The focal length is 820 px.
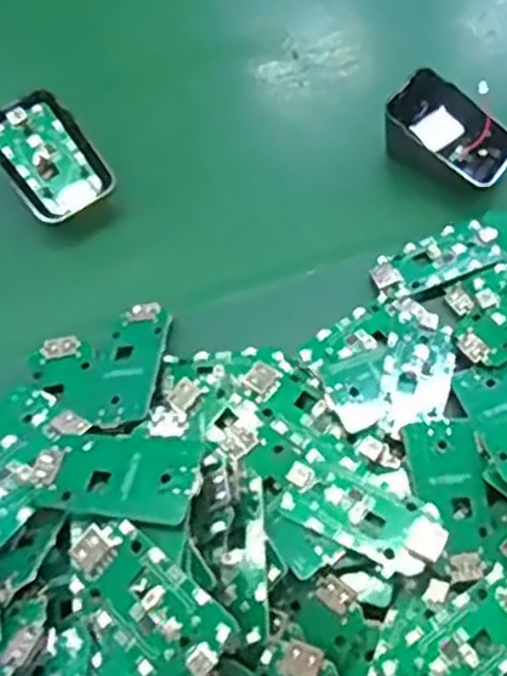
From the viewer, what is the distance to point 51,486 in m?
0.330

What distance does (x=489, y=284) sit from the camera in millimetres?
378

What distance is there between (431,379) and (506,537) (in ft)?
0.236

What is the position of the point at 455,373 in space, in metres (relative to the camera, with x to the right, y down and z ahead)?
(0.091, 0.015, 0.363)

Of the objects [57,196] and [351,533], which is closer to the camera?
[351,533]

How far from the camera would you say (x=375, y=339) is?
1.221 feet

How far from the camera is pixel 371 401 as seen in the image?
1.161 ft

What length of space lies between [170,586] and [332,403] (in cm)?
9.7

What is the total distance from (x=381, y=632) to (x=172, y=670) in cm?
8.1

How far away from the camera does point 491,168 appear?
1.385 feet

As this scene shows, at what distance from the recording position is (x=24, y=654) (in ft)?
0.959

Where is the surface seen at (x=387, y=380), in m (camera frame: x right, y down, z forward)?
(0.060, 0.018, 0.358)

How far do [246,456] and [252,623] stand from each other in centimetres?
6.3

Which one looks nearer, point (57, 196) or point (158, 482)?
point (158, 482)

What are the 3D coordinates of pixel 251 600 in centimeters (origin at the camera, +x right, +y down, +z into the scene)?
(0.2, 9.2, 31.2)

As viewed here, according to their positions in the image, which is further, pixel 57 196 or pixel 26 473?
pixel 57 196

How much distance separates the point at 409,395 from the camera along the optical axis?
354 millimetres

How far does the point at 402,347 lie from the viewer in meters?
0.366

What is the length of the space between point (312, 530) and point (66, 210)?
0.676 ft

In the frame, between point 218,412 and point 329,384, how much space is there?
0.160ft

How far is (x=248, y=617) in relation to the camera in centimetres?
30.9
